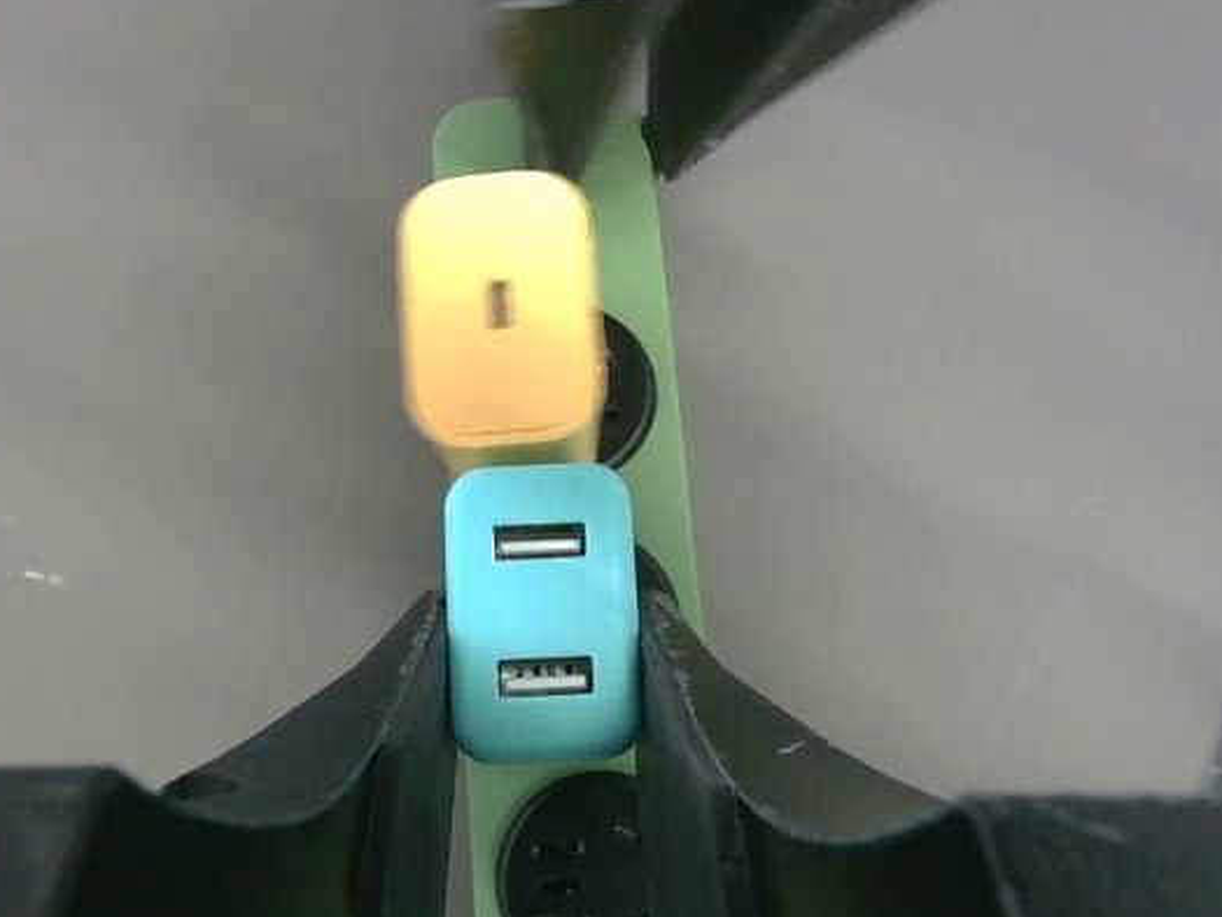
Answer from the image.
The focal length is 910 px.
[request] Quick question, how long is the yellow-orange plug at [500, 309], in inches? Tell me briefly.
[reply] Roughly 1.7 inches.
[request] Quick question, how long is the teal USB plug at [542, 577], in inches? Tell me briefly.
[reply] Roughly 1.7 inches.
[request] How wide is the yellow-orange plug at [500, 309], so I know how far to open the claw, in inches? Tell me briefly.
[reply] roughly 1.1 inches
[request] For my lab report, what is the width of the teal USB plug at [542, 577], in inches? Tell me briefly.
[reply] Around 1.1 inches across.
